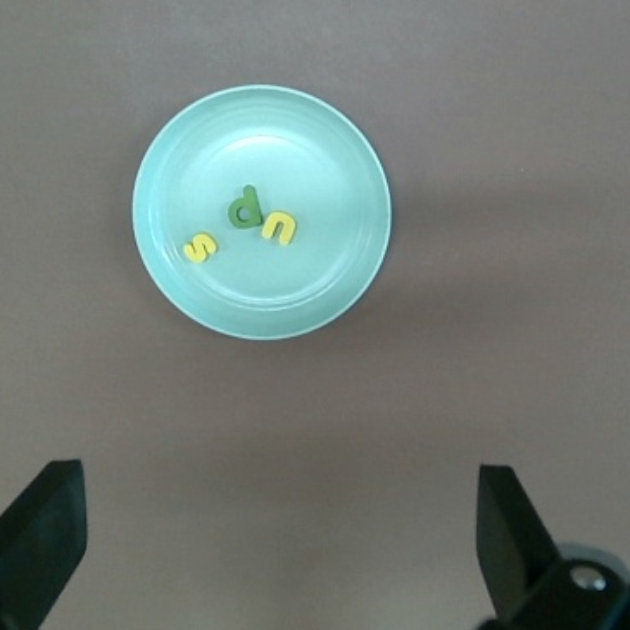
> width of the blue plate? Answer in cm. Use a full sentence.
The breadth of the blue plate is about 19.9 cm.
